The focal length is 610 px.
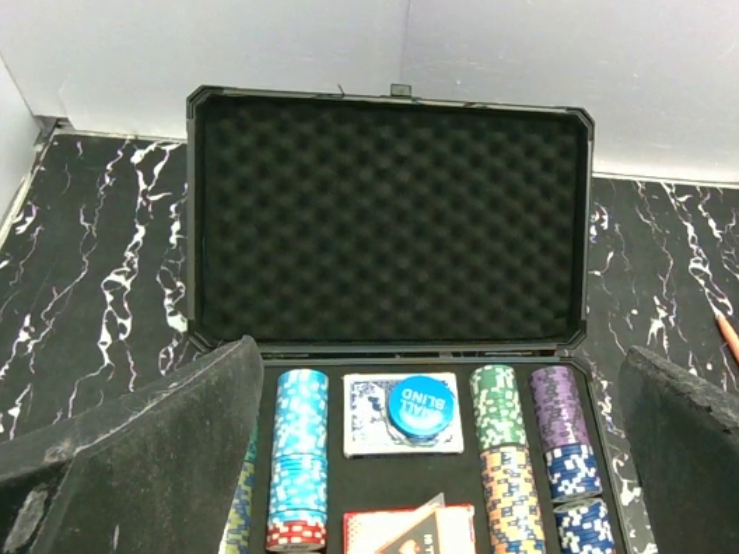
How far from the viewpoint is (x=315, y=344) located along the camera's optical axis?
507 millimetres

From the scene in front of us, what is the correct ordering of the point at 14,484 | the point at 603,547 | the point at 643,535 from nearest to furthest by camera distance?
the point at 14,484 → the point at 603,547 → the point at 643,535

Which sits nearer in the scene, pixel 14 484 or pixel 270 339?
pixel 14 484

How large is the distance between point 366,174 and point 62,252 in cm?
31.2

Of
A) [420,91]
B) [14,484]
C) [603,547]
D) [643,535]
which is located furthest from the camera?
[420,91]

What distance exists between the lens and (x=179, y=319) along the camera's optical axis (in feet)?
1.895

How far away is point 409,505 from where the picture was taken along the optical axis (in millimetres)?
435

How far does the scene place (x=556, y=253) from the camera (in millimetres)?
527

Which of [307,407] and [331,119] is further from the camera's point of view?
[331,119]

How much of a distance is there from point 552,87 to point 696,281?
0.883 ft

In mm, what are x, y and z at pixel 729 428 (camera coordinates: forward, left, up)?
(85, -55, -23)

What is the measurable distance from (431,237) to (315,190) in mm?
105

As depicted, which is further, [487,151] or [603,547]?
[487,151]

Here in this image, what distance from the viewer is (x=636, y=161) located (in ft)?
2.384

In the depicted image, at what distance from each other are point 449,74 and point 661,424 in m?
0.591

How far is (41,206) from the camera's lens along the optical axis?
64.6cm

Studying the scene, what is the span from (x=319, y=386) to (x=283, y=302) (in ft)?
0.273

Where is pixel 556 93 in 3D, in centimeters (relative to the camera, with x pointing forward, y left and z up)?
(65.7, -20.9, 20.6)

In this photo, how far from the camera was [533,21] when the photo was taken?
1.948ft

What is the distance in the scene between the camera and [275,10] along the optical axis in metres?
0.604

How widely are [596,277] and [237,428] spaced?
1.840ft

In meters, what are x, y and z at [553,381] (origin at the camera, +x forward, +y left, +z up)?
(0.480, -0.151, -0.085)

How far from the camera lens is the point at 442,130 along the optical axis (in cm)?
51.2
